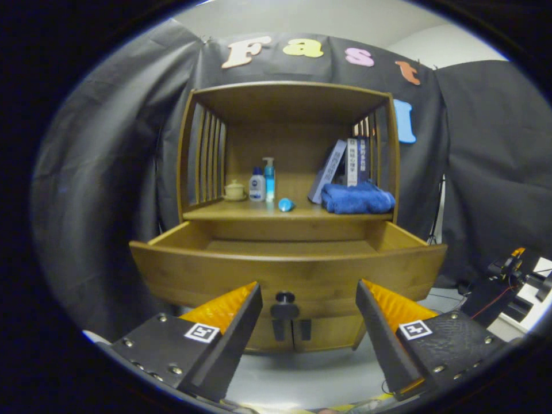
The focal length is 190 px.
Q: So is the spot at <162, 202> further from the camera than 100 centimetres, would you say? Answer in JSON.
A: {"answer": false}
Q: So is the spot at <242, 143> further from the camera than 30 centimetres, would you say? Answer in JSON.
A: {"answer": true}
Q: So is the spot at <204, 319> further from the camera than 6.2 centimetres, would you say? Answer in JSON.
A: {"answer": true}
